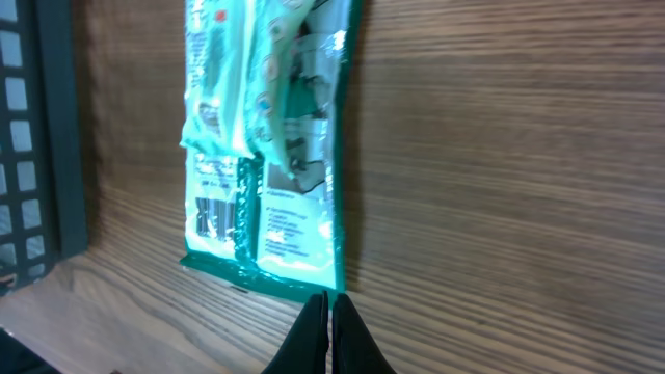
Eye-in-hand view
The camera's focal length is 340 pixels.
estimated depth of the point at (555, 175): 160 mm.
farther from lens, the point at (447, 286) or the point at (158, 335): The point at (158, 335).
d(the point at (555, 175), the point at (314, 223)): 132 mm.
the point at (158, 335) / the point at (423, 287) distance: 283 mm.
closer to viewer the point at (231, 283) vs the point at (314, 223): The point at (314, 223).
far object the point at (158, 18) vs the point at (423, 287): The point at (158, 18).
the point at (447, 286) ↔ the point at (231, 283) distance: 151 mm.
